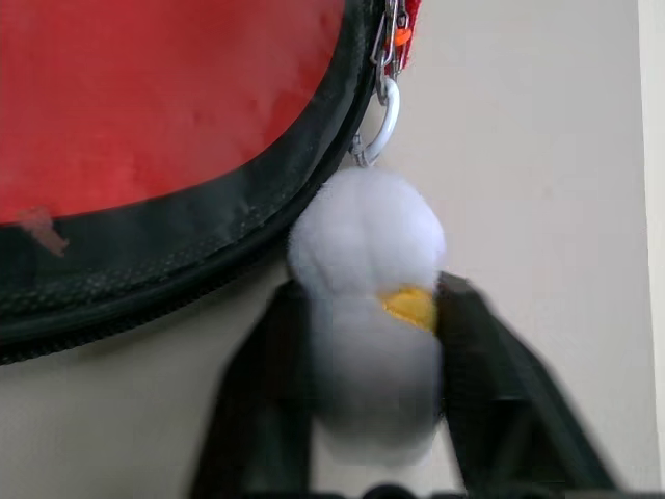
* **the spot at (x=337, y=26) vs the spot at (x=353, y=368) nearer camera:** the spot at (x=353, y=368)
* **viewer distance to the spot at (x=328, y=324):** 7.9 cm
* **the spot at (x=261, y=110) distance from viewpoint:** 9.9 cm
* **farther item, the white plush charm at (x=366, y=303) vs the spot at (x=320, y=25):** the spot at (x=320, y=25)
